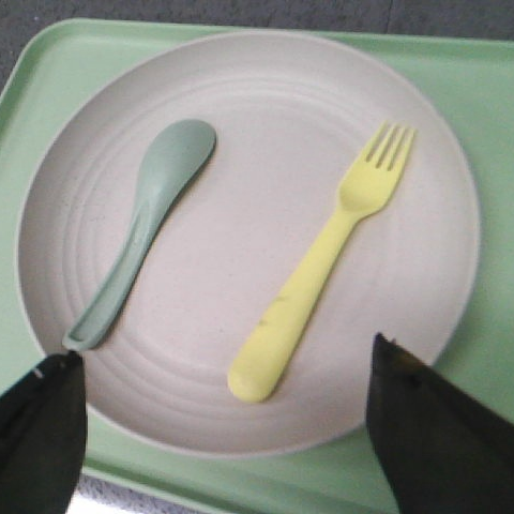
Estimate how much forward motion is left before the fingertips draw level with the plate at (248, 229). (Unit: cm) 16.9 centimeters
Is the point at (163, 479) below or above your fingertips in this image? below
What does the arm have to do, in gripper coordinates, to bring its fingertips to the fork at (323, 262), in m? right: 0.050 meters, then down: 0.028 meters, then forward: 0.142 meters
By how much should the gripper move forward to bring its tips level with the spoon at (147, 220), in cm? 17.4 centimeters
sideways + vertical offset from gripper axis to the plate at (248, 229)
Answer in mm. right: 15 millimeters, then down: 20 millimeters
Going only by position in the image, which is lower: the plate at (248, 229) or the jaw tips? the jaw tips
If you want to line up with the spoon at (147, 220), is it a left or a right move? left
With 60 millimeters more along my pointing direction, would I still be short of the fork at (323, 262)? yes
